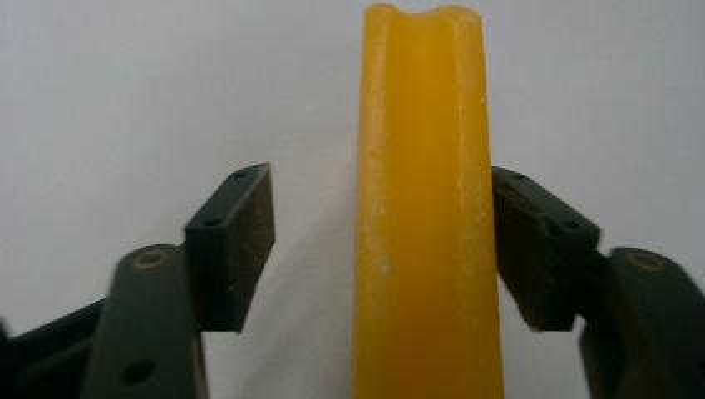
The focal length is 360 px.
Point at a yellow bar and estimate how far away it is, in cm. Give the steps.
Pixel: (426, 318)
Endpoints: (359, 201), (491, 201)
Size in the image = 491 - 359 = 132 px
Real size: about 2.8 cm
Depth = focal length * real size / size in the image = 360 * 2.8 / 132 = 7.6 cm
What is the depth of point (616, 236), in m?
0.144
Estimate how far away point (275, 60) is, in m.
0.161
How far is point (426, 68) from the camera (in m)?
0.086
